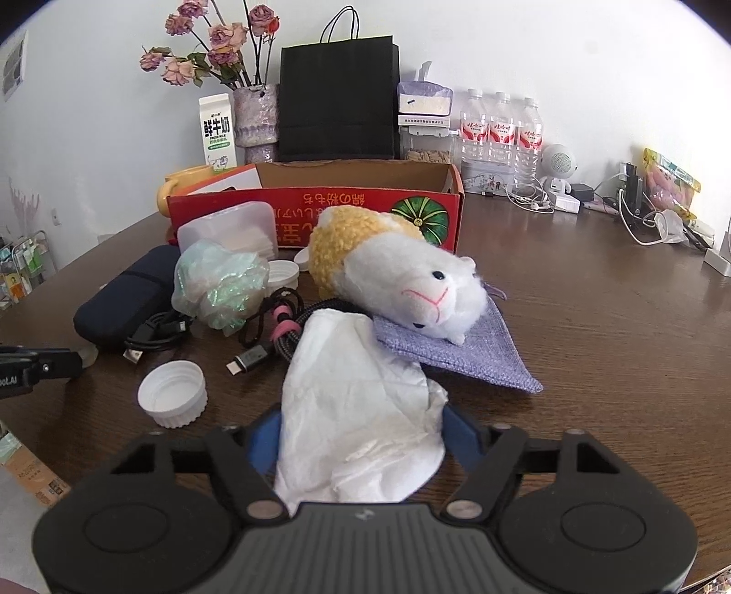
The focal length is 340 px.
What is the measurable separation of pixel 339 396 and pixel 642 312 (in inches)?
12.05

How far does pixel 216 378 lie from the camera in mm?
190

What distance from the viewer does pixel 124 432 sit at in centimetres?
15.1

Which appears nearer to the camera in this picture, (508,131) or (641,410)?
(641,410)

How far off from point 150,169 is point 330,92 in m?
0.684

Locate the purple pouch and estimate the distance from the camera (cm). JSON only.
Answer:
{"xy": [480, 357], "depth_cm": 18.2}

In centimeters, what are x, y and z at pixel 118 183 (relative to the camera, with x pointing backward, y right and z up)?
(-89.1, -88.6, 52.1)

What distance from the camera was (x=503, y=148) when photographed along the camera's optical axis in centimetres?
60.5

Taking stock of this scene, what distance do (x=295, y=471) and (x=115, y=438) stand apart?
12.0 cm

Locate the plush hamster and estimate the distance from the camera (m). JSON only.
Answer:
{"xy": [393, 270], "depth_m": 0.171}

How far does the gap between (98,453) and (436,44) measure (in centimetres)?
85.6

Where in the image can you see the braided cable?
(286, 347)

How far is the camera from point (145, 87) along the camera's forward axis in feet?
2.222

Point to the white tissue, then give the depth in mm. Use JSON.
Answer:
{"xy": [361, 402], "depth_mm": 136}

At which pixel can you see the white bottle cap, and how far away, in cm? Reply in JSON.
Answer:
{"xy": [172, 393], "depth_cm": 16.4}

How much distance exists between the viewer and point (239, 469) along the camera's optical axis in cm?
6.9

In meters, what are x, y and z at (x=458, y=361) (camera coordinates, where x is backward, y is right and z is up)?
(-0.169, 0.047, -0.016)

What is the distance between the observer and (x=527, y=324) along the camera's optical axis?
0.235 m

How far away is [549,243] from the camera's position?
0.386m

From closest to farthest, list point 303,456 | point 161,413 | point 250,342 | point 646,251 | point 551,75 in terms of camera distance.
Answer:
point 303,456 → point 161,413 → point 250,342 → point 646,251 → point 551,75

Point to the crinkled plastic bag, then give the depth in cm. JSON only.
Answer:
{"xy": [219, 283], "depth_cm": 19.5}

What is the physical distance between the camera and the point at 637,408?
0.524 feet

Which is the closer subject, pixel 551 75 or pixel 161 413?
pixel 161 413
